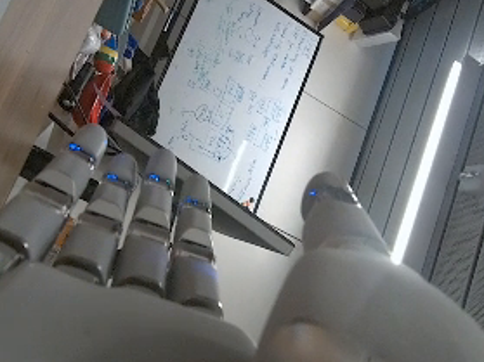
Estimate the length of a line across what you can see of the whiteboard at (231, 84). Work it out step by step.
Real size ≈ 67.3 cm
Edges: (171, 62), (293, 108)
Apparent size = √((293 - 171)² + (108 - 62)²) = 130 px
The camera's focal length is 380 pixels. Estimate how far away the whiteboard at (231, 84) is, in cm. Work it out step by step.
Depth = focal length × real size / apparent size = 380 × 67.3 / 130 = 196.7 cm
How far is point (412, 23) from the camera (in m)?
2.477
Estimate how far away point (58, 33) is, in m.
0.429
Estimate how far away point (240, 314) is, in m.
2.510
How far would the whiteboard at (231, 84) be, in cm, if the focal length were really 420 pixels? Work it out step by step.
Depth = focal length × real size / apparent size = 420 × 67.3 / 130 = 217.4 cm
